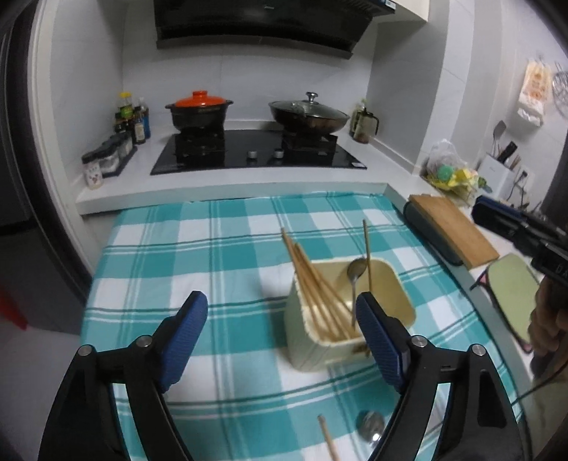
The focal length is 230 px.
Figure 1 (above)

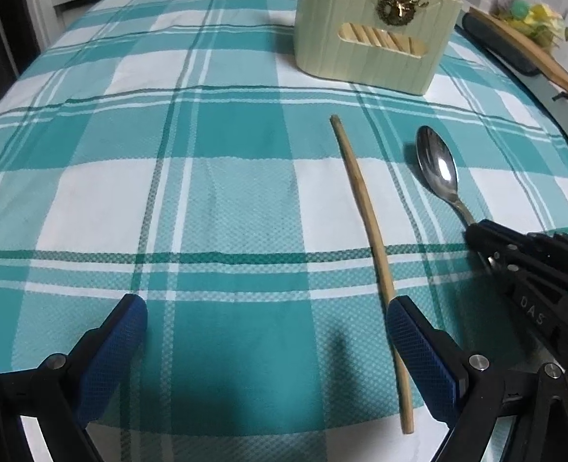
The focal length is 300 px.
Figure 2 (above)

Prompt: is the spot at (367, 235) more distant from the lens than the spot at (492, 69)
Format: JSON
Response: {"value": false}

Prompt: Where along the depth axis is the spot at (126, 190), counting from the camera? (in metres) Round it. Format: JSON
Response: {"value_m": 0.18}

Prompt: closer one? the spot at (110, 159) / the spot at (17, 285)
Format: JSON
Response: {"value": "spot at (17, 285)"}

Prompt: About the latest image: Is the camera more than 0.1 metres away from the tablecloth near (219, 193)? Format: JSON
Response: {"value": true}

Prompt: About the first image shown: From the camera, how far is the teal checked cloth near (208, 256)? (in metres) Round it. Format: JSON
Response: {"value_m": 0.46}

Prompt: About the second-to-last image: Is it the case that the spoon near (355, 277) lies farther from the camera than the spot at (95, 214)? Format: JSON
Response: {"value": false}

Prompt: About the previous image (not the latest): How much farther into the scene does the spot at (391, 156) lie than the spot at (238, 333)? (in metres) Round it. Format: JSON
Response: {"value_m": 0.61}

